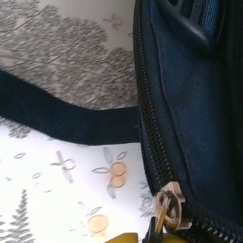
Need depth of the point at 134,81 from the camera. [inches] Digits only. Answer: 7.7
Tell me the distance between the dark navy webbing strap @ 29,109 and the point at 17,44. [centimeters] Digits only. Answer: 4.1
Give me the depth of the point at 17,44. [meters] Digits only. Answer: 0.182
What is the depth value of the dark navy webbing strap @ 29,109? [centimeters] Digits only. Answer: 17.8
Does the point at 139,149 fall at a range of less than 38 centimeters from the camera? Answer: Yes.
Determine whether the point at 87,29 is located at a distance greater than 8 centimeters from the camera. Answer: Yes.
